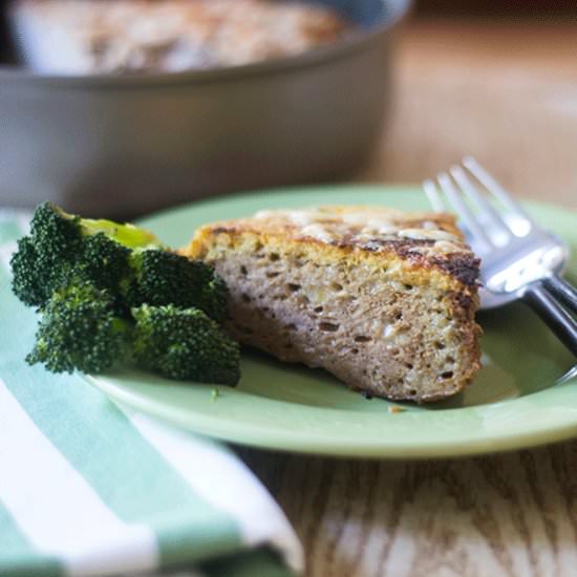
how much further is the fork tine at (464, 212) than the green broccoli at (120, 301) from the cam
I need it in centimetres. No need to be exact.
11 cm
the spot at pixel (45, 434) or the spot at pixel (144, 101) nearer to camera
The spot at pixel (45, 434)
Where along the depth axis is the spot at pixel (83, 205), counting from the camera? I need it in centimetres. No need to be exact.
74 cm
